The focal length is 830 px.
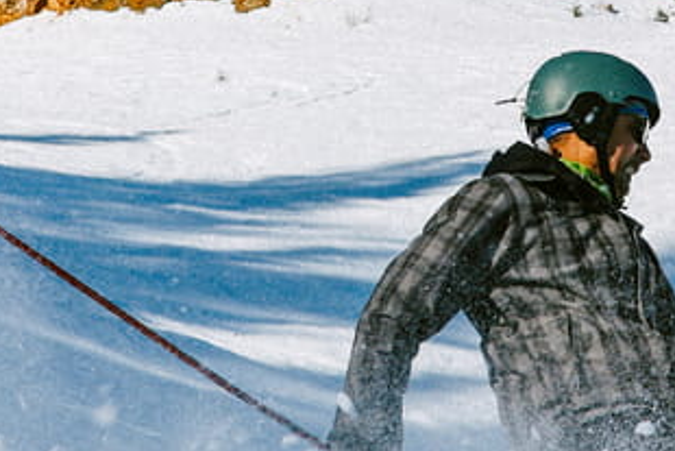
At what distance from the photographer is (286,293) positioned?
5.59 m

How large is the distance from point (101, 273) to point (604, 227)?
12.6 ft

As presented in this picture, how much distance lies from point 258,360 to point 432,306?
2.40 meters

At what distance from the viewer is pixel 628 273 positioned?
2191 millimetres

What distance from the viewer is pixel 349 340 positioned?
4.82 meters

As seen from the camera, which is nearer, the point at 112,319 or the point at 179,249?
the point at 112,319

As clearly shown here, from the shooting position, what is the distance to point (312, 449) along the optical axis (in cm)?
251

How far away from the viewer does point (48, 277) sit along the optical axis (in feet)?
14.4

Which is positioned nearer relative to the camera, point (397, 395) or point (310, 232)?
point (397, 395)

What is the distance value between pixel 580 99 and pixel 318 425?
1.79m

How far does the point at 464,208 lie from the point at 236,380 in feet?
6.21

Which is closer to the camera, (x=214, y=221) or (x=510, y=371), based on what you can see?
(x=510, y=371)

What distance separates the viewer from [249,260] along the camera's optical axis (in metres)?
6.16

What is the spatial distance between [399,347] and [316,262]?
423 centimetres

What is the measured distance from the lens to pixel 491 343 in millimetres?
2187

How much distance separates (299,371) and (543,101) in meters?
2.30

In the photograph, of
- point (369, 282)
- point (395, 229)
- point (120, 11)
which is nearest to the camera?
point (369, 282)

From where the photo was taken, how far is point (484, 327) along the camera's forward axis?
2222 millimetres

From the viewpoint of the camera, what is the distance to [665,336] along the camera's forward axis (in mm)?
2168

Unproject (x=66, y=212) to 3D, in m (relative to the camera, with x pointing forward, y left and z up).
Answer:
(6.60, 2.18, 0.10)

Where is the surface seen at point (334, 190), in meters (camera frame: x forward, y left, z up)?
(8.04, 0.04, 0.32)

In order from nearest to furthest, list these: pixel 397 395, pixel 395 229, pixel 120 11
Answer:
1. pixel 397 395
2. pixel 395 229
3. pixel 120 11

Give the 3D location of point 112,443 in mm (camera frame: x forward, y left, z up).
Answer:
(2357, 658, -637)
